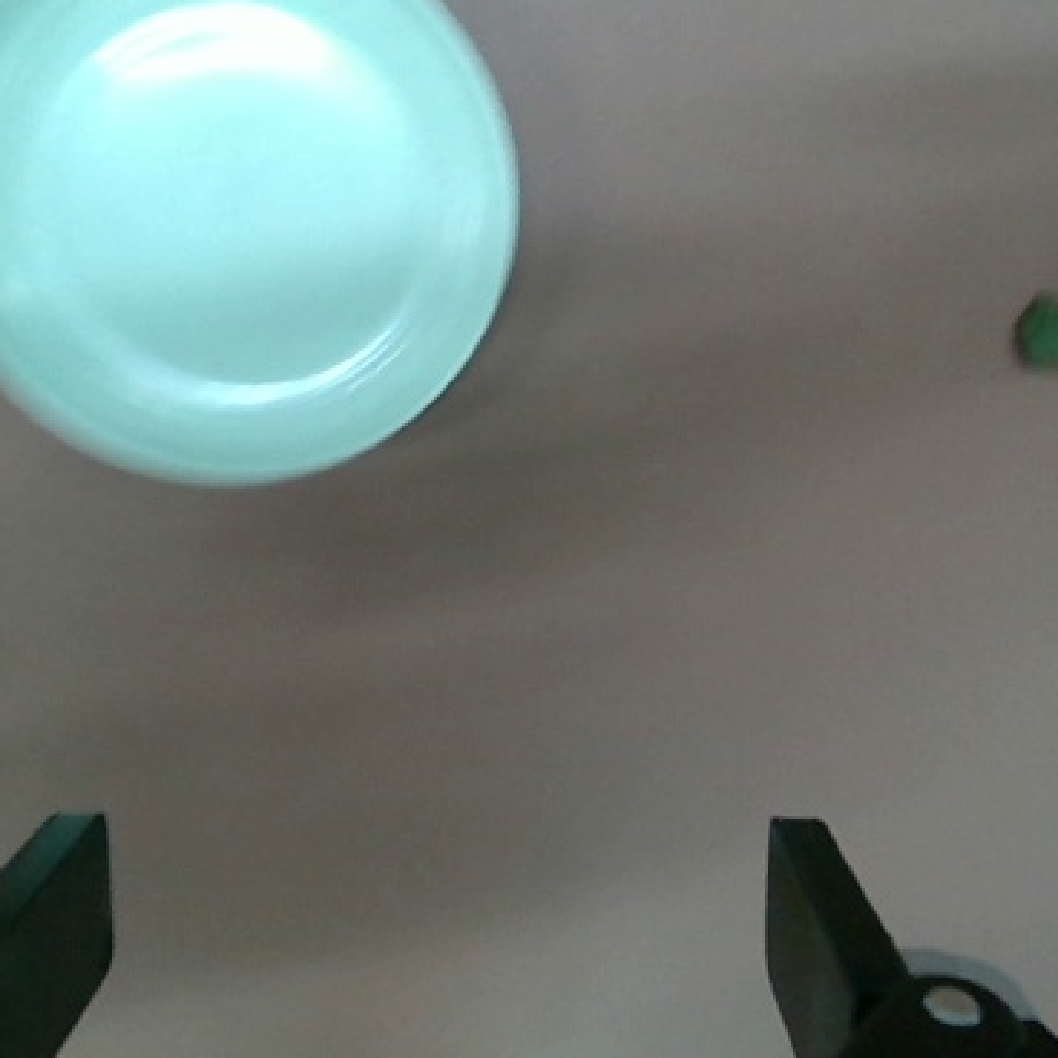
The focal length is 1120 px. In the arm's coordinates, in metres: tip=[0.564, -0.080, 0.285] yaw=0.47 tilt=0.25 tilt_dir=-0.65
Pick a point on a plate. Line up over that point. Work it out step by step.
Plate: at (219, 156)
Spot straight below the gripper: (401, 368)
Gap right in the image ≈ -0.060 m
Gap up in the image ≈ 0.078 m
Image right, in the arm's axes = (cos(yaw), sin(yaw)) = (cos(0.47), sin(0.47)) = (0.892, 0.453)
Image up, in the arm's axes = (-sin(yaw), cos(yaw)) = (-0.453, 0.892)
Move = gap right × image right + gap up × image up = -0.060 × (0.892, 0.453) + 0.078 × (-0.453, 0.892) = (-0.089, 0.042) m
Goal = tip + move = (0.564, -0.080) + (-0.089, 0.042) = (0.475, -0.038) m
Distance to move = √((-0.089)² + 0.042²) = 0.098 m
Lined up before moving (within 0.02 m)? 0.098 ≥ 0.02, so no
